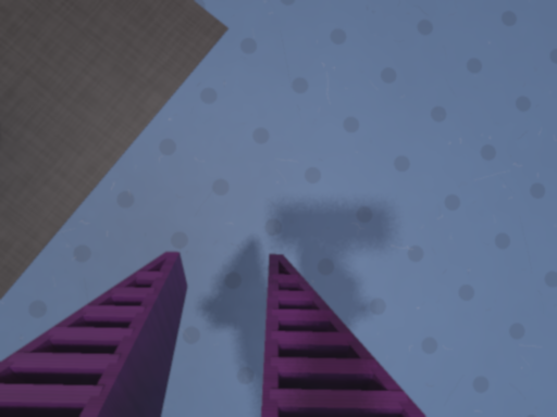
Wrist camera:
From the viewpoint of this photo, pixel (44, 86) is 20.8 cm away.
Going straight from pixel (44, 86) to pixel (496, 282) covers 32.5 cm.
The range from the camera to pixel (311, 25) is 22.0 cm.
The vector from pixel (222, 123) to pixel (311, 25) has a length of 9.1 cm.
Pixel (506, 150) lies at roughly 22.3 cm from the camera.
In camera coordinates, pixel (350, 187) has a depth of 21.6 cm.
Seen from the camera, pixel (222, 123) lies at a depth of 21.4 cm.
